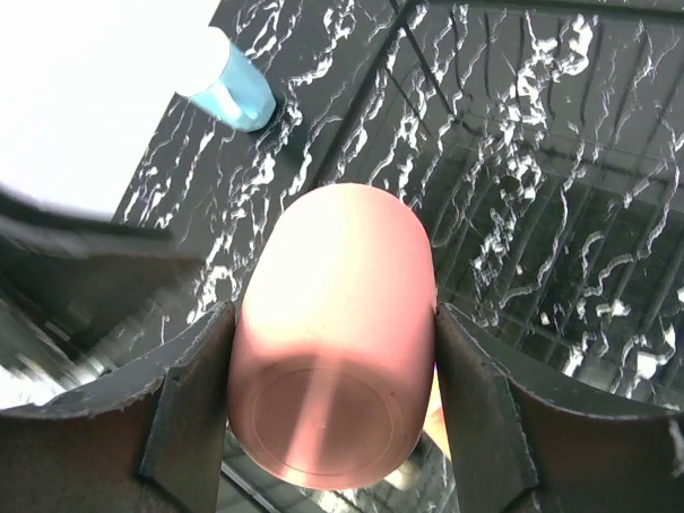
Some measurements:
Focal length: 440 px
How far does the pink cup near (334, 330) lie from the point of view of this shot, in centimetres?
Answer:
around 11 centimetres
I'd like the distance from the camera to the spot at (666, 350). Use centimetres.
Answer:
around 34 centimetres
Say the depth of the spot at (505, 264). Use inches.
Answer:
around 16 inches
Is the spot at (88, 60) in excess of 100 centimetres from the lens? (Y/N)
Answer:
N
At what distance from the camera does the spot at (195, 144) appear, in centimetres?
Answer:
around 62 centimetres
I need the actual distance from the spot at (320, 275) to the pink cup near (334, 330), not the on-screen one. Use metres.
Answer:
around 0.02 metres
